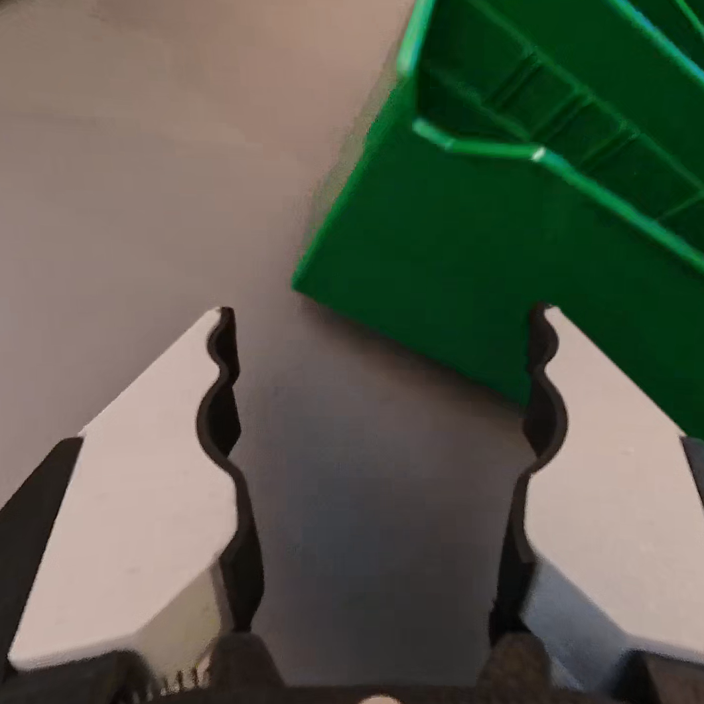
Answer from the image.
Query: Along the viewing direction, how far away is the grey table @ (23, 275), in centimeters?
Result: 18.3 centimeters
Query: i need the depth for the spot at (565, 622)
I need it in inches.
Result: 2.5 inches
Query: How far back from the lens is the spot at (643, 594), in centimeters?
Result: 6.2 centimeters
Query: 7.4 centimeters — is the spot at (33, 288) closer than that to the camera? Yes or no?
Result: No
